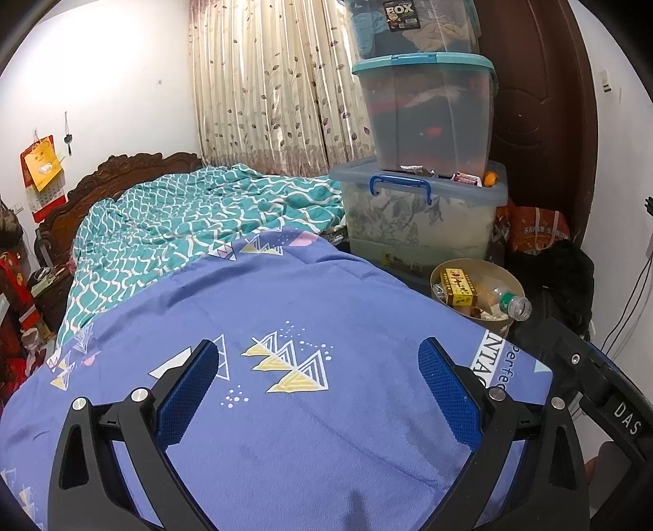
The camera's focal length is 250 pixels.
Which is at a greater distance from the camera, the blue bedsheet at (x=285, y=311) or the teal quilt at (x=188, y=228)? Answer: The teal quilt.
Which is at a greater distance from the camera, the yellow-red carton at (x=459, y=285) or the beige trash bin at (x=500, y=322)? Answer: The yellow-red carton.
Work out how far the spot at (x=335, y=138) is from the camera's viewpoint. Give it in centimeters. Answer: ~128cm.
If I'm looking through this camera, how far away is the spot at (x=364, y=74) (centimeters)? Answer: ~48cm.
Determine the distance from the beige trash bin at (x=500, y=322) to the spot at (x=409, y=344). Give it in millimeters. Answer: ~201mm.
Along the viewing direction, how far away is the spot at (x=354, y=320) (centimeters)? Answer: ~39cm.
